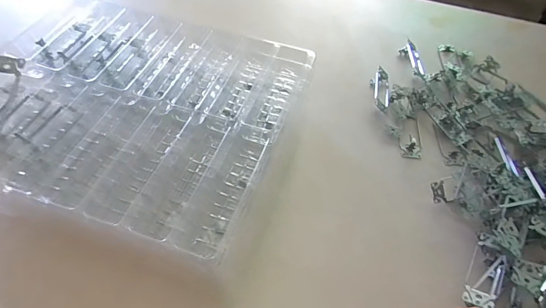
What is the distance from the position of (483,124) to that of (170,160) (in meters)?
0.538

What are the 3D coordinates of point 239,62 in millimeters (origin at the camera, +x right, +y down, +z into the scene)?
(-52, -143, 512)

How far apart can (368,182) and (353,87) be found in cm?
23.5

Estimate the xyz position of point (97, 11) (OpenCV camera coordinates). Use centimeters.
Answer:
(-29.6, -23.9, 55.4)

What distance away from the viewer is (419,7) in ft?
2.654

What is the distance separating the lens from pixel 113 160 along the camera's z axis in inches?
16.07

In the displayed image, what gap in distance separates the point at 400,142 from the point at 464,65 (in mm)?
230

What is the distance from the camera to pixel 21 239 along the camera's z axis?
42.9 centimetres

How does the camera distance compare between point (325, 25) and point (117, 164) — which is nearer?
point (117, 164)

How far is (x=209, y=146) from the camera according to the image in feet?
1.389

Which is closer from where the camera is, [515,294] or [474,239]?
[515,294]

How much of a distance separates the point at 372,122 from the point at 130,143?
41.0cm

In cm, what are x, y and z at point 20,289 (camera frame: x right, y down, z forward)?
(-32.2, 17.2, 41.8)

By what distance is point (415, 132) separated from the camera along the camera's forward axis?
58.7 centimetres

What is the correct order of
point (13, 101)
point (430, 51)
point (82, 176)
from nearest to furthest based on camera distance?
point (82, 176) < point (13, 101) < point (430, 51)

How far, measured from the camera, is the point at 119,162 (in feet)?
1.337

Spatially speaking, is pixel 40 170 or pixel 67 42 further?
pixel 67 42

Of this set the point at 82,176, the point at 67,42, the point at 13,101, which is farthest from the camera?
the point at 67,42

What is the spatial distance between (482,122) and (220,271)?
51.6 centimetres

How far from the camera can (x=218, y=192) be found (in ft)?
1.279

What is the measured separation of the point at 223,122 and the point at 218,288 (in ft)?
0.719

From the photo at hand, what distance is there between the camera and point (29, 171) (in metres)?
0.395

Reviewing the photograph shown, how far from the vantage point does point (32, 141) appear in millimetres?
421
